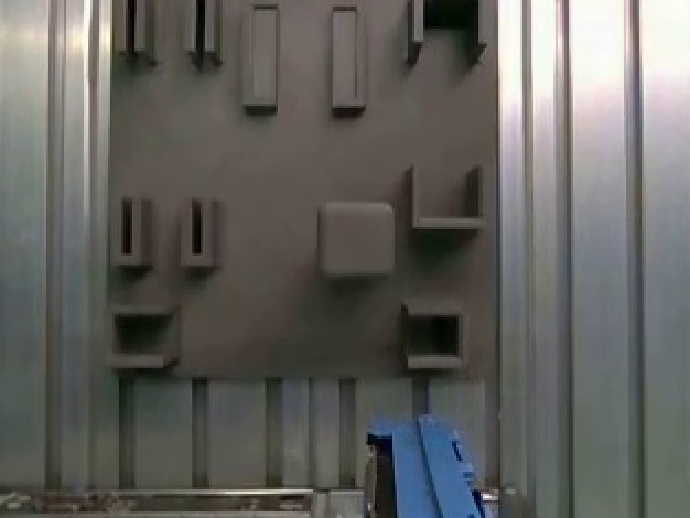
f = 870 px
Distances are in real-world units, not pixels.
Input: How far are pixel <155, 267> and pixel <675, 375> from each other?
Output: approximately 0.289 m
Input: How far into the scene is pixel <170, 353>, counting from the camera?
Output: approximately 0.456 m
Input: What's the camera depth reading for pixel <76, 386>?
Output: approximately 0.477 m
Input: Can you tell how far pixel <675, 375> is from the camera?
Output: approximately 0.475 m
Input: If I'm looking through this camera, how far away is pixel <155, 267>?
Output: approximately 0.466 m
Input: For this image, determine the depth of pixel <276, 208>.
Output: approximately 0.468 m
